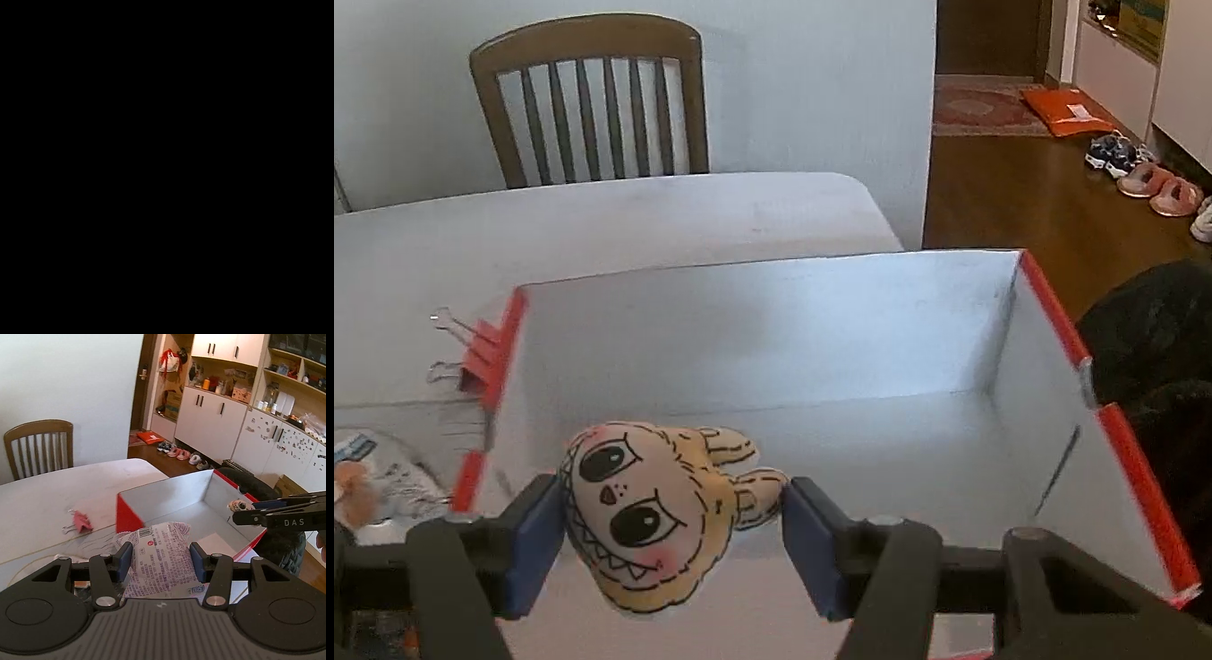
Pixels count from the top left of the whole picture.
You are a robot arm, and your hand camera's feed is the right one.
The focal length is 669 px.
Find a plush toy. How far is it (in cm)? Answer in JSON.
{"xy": [664, 512], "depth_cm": 13.6}
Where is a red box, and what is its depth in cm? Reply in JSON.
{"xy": [1130, 457], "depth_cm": 21.9}
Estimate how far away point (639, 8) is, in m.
1.129
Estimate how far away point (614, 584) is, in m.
0.136
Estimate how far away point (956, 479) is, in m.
0.347
